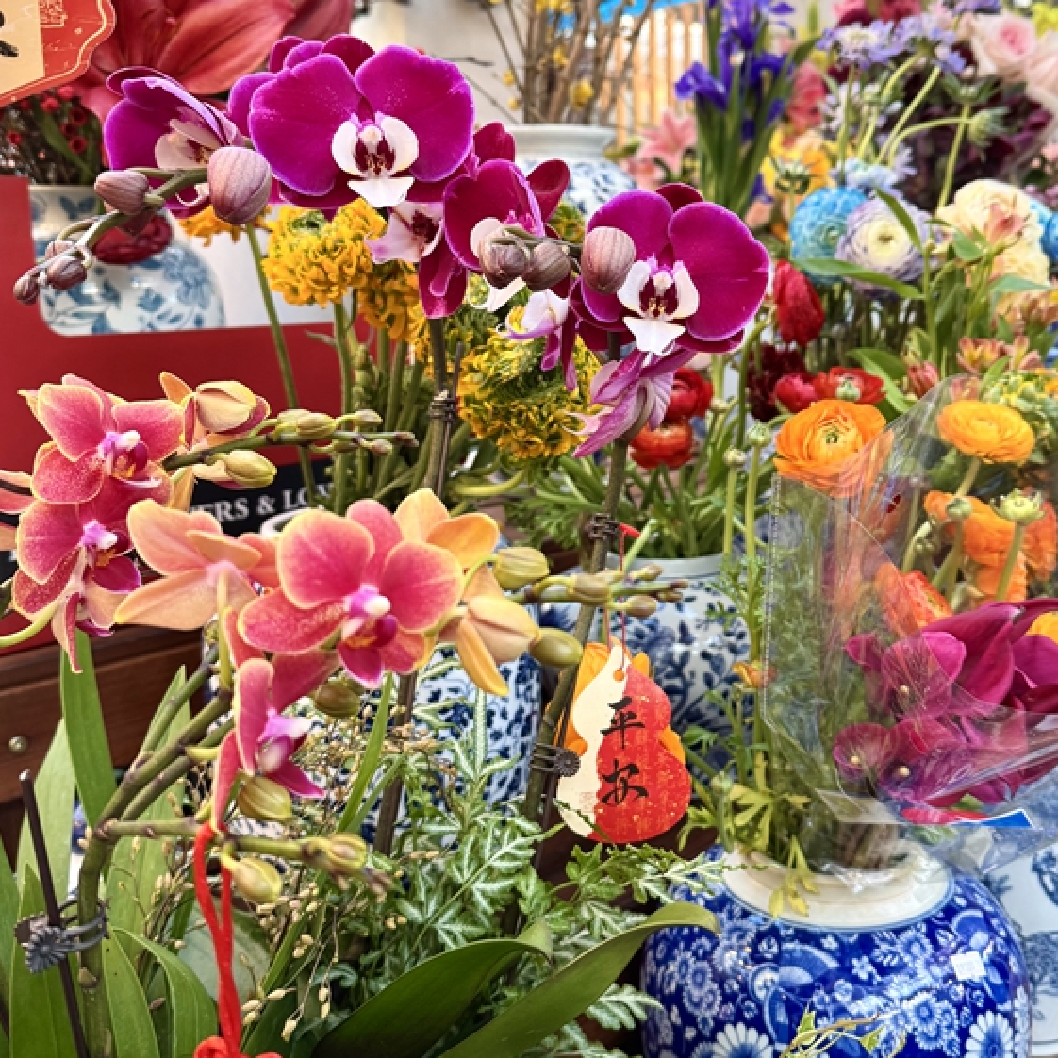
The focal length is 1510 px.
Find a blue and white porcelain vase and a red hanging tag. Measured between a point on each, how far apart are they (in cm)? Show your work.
Blue and white porcelain vase: at (879, 985), depth: about 81.7 cm
Red hanging tag: at (623, 753), depth: about 73.7 cm
Gap across the image: about 19.9 cm
Depth gap = 81.7 - 73.7 = 8.0 cm
Distance = sqrt(gap across the image^2 + depth gap^2) = sqrt(19.9^2 + 8.0^2) = 21.4 cm
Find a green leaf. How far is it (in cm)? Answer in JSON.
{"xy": [540, 1008], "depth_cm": 67.8}
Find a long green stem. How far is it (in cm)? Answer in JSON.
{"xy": [579, 630], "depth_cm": 65.7}
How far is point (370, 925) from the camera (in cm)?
73.7
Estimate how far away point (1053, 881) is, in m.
1.01
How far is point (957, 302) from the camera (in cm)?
120.7
